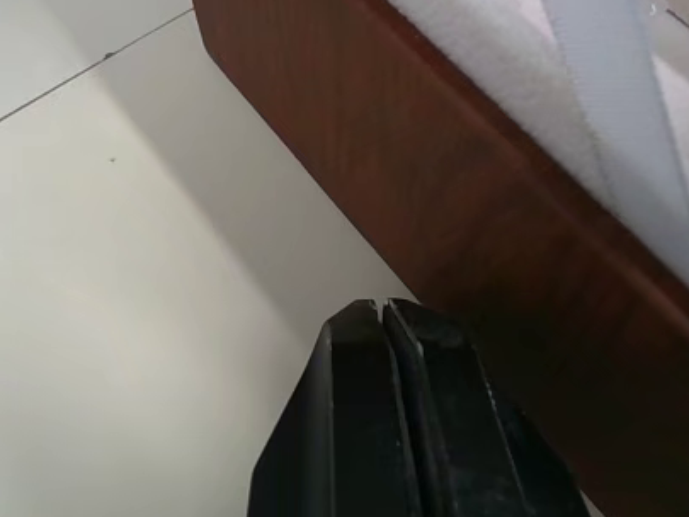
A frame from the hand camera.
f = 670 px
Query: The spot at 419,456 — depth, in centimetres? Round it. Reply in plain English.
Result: The spot at 419,456 has a depth from the camera of 6 centimetres.
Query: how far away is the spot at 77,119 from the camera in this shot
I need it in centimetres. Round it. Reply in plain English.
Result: In this image, the depth of the spot at 77,119 is roughly 13 centimetres.
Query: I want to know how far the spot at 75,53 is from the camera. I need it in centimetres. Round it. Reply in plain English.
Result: The spot at 75,53 appears at a camera distance of 14 centimetres.
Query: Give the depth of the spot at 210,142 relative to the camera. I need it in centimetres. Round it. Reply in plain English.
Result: The spot at 210,142 lies at roughly 13 centimetres from the camera.
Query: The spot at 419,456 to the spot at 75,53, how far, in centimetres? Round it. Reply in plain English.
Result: The distance of the spot at 419,456 from the spot at 75,53 is about 11 centimetres.
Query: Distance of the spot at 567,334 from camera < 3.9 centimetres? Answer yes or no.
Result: No
